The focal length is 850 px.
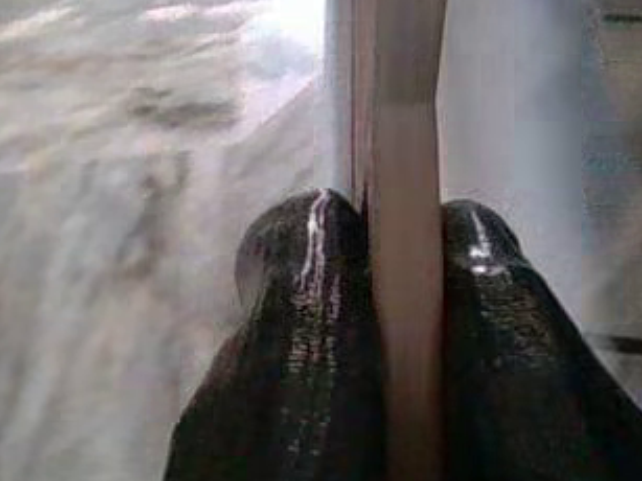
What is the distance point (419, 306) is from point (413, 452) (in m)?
0.012

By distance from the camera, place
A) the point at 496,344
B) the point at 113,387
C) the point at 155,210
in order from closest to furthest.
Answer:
the point at 496,344 < the point at 113,387 < the point at 155,210

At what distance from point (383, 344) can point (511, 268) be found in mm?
13

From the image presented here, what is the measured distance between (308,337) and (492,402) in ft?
0.047

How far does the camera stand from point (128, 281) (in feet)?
3.436

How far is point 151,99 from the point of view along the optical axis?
1.296m

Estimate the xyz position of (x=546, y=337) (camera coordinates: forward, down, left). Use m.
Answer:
(0.066, 0.007, -0.017)

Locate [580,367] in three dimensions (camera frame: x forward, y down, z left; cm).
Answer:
(6.4, 1.0, -2.0)

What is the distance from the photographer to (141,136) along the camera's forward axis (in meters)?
1.235

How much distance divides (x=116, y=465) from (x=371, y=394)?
34.38 inches

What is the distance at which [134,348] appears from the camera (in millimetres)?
977

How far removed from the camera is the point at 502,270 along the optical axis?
0.072m

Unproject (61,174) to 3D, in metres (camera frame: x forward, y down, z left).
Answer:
(1.200, -0.094, 0.370)

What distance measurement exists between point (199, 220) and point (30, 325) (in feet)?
0.806

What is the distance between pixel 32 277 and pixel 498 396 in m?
1.078

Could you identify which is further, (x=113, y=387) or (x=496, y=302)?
(x=113, y=387)

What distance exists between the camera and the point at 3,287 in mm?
1062

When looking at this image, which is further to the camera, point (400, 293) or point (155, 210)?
point (155, 210)

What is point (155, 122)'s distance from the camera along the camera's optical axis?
125.4 centimetres

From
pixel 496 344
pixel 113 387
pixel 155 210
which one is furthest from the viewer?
pixel 155 210

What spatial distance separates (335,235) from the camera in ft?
0.247

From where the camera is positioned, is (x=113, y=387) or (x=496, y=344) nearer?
(x=496, y=344)

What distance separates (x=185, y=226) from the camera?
1102 millimetres
